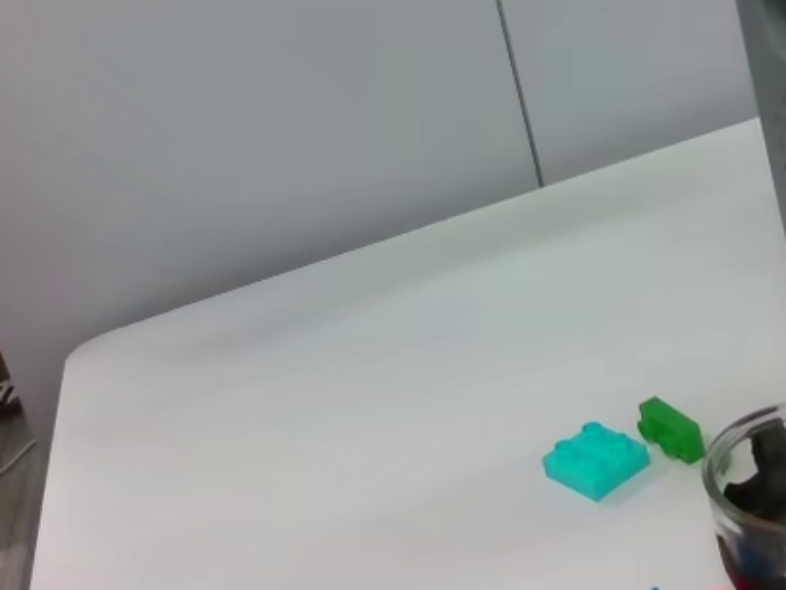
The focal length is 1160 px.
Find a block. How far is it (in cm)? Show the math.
Location: (594, 463)
Edges: (559, 442), (629, 478)
Size in pixels = sqrt((629 - 559)^2 + (478 - 442)^2) = 79 px
True size: about 3.5 cm
Depth = focal length * true size / size in pixels = 1160 * 3.5 / 79 = 51.4 cm
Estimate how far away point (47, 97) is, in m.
0.80
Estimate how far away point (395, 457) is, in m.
0.55
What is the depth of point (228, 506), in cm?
55.2
